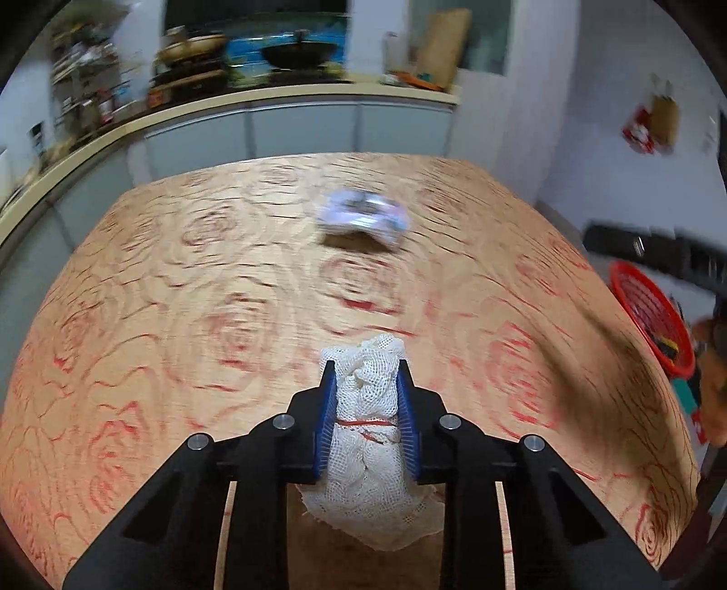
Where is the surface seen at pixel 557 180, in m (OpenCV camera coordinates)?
(1.586, -0.990, 1.722)

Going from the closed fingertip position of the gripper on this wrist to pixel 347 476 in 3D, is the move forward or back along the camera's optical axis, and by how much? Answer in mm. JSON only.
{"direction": "back", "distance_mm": 50}

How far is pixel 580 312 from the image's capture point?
199mm

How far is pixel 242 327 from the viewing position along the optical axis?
6.62 inches

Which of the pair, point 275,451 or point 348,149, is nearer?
point 275,451

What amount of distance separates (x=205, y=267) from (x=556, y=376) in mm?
281

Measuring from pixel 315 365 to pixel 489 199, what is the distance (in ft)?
1.058

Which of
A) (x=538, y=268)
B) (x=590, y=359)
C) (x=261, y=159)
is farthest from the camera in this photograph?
(x=261, y=159)

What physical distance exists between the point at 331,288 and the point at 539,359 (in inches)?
6.18

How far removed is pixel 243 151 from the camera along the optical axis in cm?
76.0

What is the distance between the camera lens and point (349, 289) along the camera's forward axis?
198 mm

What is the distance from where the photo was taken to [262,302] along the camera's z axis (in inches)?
7.23

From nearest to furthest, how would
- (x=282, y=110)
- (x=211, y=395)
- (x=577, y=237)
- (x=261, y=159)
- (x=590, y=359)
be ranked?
(x=211, y=395) < (x=590, y=359) < (x=261, y=159) < (x=282, y=110) < (x=577, y=237)

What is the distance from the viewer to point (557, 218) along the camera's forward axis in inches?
71.54

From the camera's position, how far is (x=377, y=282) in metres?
0.206

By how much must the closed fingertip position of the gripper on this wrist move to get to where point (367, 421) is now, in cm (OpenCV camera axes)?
(0.2, 1.1, -3.0)

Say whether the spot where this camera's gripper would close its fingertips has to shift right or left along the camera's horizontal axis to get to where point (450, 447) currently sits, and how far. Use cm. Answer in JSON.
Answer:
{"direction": "right", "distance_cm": 2.5}

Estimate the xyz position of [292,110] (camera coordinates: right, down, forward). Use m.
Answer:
(-0.222, -0.607, 0.718)

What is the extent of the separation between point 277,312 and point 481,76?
102.3 cm

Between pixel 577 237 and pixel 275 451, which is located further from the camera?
pixel 577 237

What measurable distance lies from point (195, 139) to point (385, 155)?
678 mm

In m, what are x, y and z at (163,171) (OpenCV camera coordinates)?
(-0.667, -0.434, 0.685)

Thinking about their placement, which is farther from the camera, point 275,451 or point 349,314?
point 349,314

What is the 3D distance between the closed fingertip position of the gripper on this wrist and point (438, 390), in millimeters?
48

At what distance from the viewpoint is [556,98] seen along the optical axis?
612 millimetres

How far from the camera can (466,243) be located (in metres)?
0.253

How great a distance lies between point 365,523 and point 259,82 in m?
1.240
